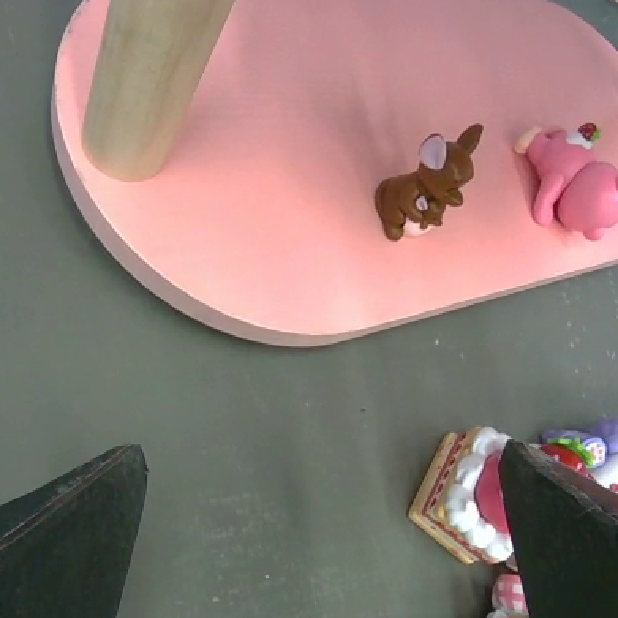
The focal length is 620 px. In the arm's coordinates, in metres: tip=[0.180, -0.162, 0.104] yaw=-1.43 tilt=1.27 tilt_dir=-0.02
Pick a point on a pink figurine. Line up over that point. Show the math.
Pink figurine: at (577, 177)
Spot straight below the gripper: (202, 511)
Gap right in the picture ≈ 0.165 m
Gap up in the picture ≈ 0.172 m
Picture right, in the arm's axes = (cos(yaw), sin(yaw)) = (cos(-1.43), sin(-1.43)) = (0.140, -0.990)
Picture up, in the arm's axes = (-sin(yaw), cos(yaw)) = (0.990, 0.140)
Move = gap right × picture right + gap up × picture up = 0.165 × (0.140, -0.990) + 0.172 × (0.990, 0.140) = (0.193, -0.139) m
Target = tip + move = (0.180, -0.162) + (0.193, -0.139) = (0.373, -0.301) m
Distance to move = √(0.193² + (-0.139)²) = 0.238 m
Lined up before moving (within 0.02 m)? 0.238 ≥ 0.02, so no
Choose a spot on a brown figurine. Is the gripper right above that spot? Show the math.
Brown figurine: at (427, 188)
Spot straight below the gripper: (202, 511)
Gap right in the picture ≈ 0.066 m
Gap up in the picture ≈ 0.126 m
Picture right, in the arm's axes = (cos(yaw), sin(yaw)) = (cos(-1.43), sin(-1.43)) = (0.140, -0.990)
Picture up, in the arm's axes = (-sin(yaw), cos(yaw)) = (0.990, 0.140)
Move = gap right × picture right + gap up × picture up = 0.066 × (0.140, -0.990) + 0.126 × (0.990, 0.140) = (0.134, -0.048) m
Target = tip + move = (0.180, -0.162) + (0.134, -0.048) = (0.314, -0.210) m
Distance to move = √(0.134² + (-0.048)²) = 0.142 m
Lined up (within 0.02 m)? 0.142 ≥ 0.02, so no
